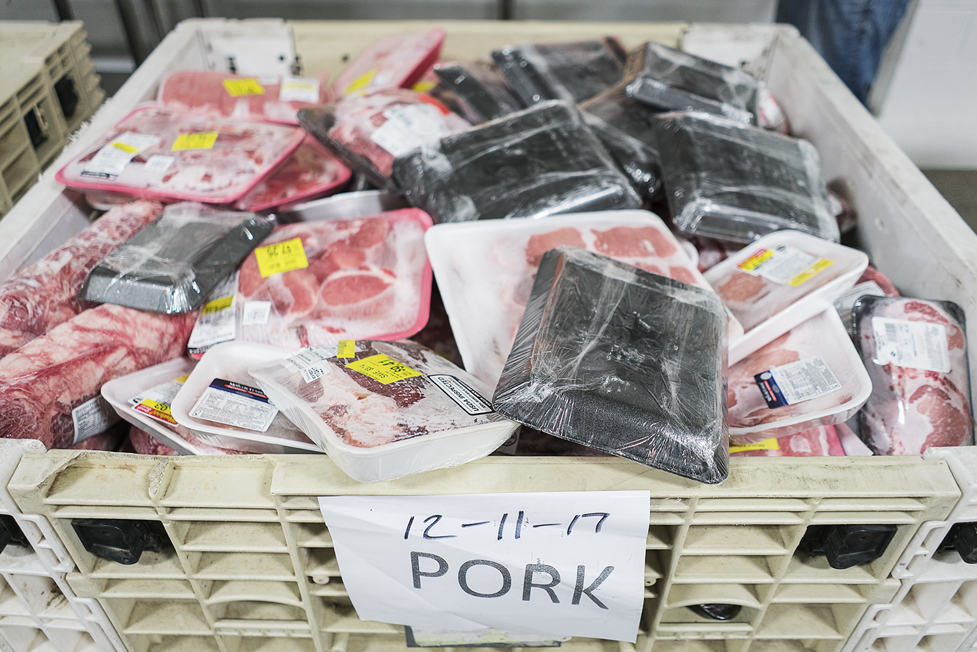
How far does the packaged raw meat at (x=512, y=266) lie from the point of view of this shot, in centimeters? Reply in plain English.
Along the camera's viewing axis, the packaged raw meat at (x=512, y=266) is 89.3 cm out.
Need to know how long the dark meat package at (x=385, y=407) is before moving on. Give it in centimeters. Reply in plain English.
Judging from the image, the dark meat package at (x=385, y=407) is about 21.4 cm long.
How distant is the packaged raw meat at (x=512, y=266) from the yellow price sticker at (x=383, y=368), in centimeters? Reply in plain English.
The direct distance between the yellow price sticker at (x=383, y=368) and the packaged raw meat at (x=512, y=266) works out to 22.1 cm.
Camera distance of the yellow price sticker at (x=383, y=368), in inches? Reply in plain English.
From the viewpoint of this photo, the yellow price sticker at (x=383, y=368) is 28.8 in away.
